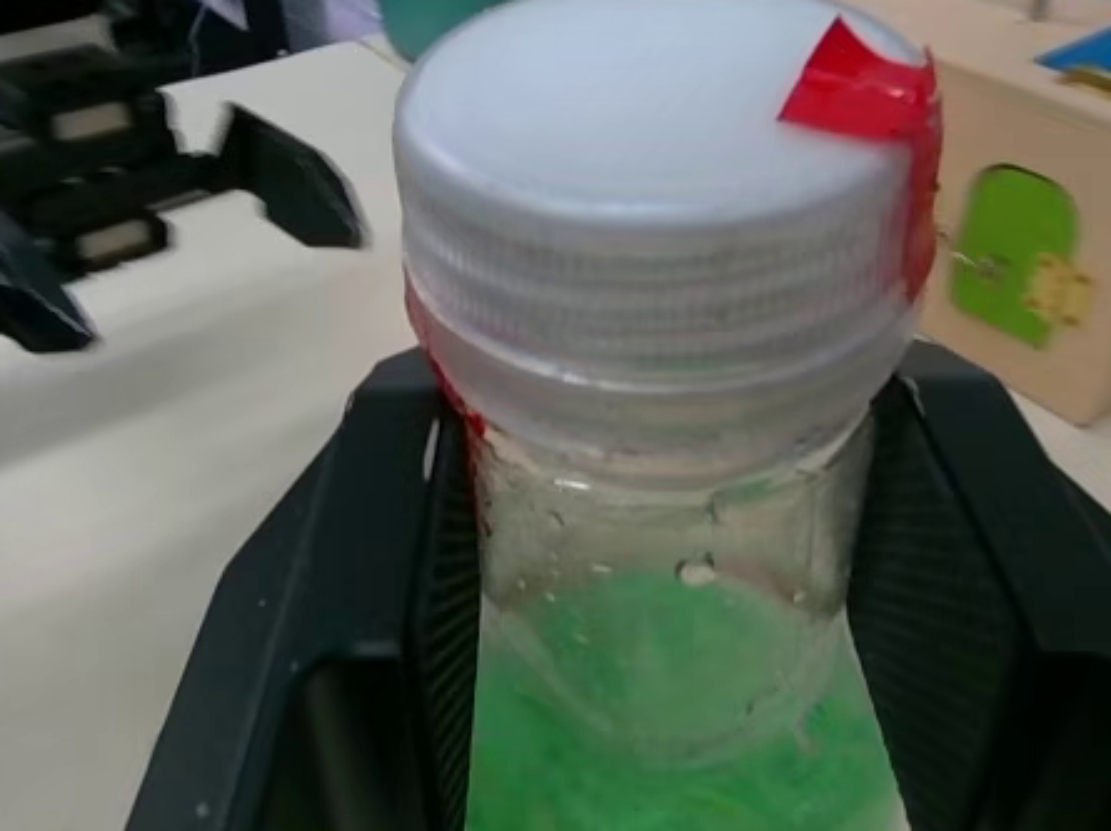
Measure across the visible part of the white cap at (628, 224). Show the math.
True size: about 3.3 cm
Edges: (406, 214), (903, 237)
Size in pixels = sqrt((903 - 406)^2 + (237 - 214)^2) = 498 px
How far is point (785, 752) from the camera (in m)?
0.091
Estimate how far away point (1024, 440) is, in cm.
6.9
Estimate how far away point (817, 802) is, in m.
0.095
